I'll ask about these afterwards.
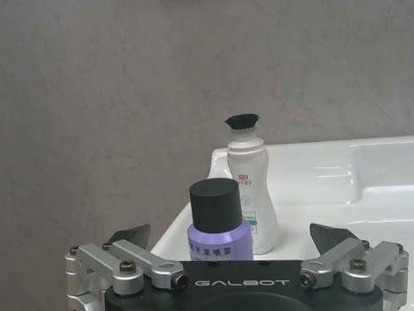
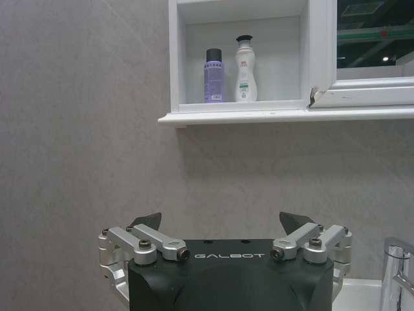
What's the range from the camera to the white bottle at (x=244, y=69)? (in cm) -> roughly 54.0 cm
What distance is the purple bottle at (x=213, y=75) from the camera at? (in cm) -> roughly 55.2 cm
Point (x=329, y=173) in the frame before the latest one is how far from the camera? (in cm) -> roughly 49.1 cm
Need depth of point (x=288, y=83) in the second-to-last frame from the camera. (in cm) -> roughly 51.2 cm
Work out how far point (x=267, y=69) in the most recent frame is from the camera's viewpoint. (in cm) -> roughly 61.6 cm
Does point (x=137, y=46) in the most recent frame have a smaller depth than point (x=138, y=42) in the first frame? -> no
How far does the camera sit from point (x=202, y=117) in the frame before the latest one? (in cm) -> roughly 56.1 cm
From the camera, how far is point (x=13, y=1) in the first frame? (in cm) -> roughly 57.6 cm
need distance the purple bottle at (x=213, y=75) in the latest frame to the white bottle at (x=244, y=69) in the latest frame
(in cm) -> roughly 6.6 cm
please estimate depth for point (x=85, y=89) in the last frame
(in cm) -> roughly 65.5 cm
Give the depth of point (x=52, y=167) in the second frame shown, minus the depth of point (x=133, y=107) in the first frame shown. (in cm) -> 8.9 cm
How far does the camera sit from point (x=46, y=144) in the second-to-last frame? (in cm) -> roughly 64.2 cm
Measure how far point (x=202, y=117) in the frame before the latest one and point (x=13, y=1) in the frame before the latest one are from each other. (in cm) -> roughly 37.4 cm
